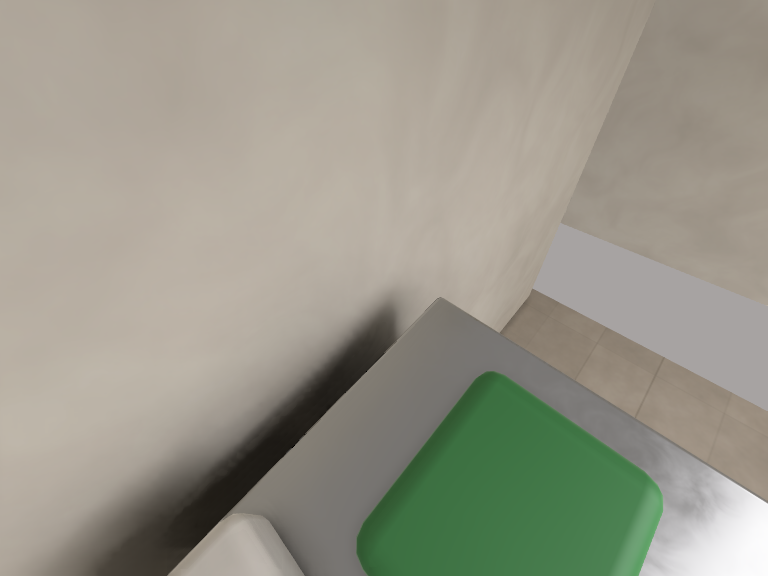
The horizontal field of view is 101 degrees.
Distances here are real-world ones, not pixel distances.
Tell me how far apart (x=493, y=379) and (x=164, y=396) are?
0.548 m

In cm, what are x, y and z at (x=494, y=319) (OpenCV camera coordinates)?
(79.0, 22.5, 228.3)

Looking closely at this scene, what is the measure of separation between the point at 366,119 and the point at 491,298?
1538 millimetres

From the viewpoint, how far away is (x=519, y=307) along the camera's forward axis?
2.896 metres

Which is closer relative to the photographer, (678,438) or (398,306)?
(398,306)

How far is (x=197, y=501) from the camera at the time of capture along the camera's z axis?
0.718 meters

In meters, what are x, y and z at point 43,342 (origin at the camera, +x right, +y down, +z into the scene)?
(-0.375, 0.060, 0.352)

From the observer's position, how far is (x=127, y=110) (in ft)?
1.009

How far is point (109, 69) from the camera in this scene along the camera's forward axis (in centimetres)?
28.5

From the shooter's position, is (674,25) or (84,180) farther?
(674,25)

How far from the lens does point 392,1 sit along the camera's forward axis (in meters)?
0.455

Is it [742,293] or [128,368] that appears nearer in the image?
[128,368]

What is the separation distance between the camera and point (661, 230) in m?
2.867

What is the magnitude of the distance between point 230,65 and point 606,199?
3562 mm

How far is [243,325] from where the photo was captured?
1.822 ft

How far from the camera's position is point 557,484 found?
462mm

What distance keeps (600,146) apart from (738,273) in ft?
5.091

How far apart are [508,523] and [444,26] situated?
78.6 cm

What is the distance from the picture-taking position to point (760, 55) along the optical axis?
1908mm

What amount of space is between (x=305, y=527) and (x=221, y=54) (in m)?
0.689

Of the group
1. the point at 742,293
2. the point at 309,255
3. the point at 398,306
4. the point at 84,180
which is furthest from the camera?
the point at 742,293

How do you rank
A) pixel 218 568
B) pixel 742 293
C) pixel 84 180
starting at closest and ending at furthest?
pixel 84 180, pixel 218 568, pixel 742 293

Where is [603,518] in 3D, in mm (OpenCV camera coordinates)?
(298, 313, 434)
